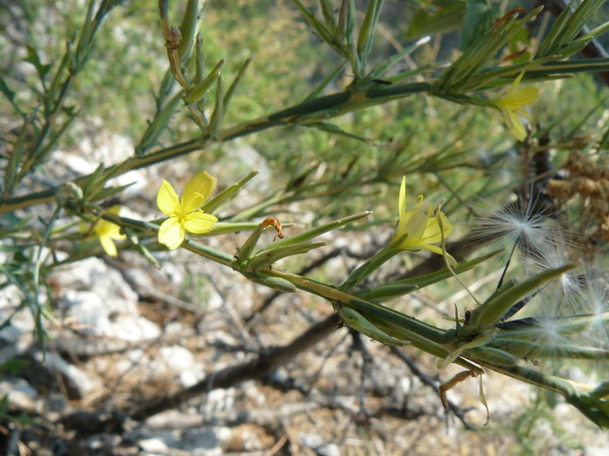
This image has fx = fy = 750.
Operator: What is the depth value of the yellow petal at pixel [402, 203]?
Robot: Looks like 14.3 cm.
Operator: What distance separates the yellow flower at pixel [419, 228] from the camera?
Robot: Roughly 14.0 cm from the viewpoint.
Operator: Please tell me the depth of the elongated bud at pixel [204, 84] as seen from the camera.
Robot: About 15.1 cm.
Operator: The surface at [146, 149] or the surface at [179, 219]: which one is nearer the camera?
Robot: The surface at [179, 219] is closest.
